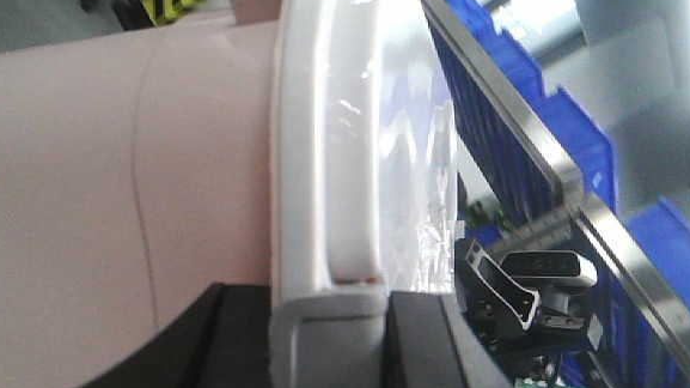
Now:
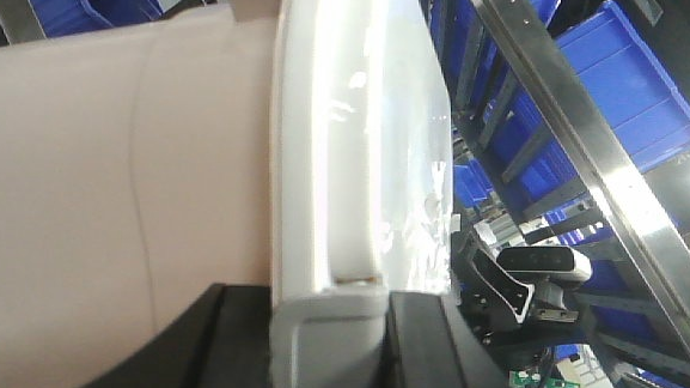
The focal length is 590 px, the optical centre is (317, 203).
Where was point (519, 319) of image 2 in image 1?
[525, 325]
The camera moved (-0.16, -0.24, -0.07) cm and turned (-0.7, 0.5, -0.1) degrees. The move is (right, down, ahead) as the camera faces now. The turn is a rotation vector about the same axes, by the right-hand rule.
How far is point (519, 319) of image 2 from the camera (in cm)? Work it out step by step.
Match in image 1: (525, 325)
Lens distortion: small
Without the rotation = (525, 325) rotated by (0.7, -0.5, 0.1) degrees = (519, 318)
Disparity in y = 318 - 319 = -1 px, too small to triangulate
Depth: about 40.4 cm
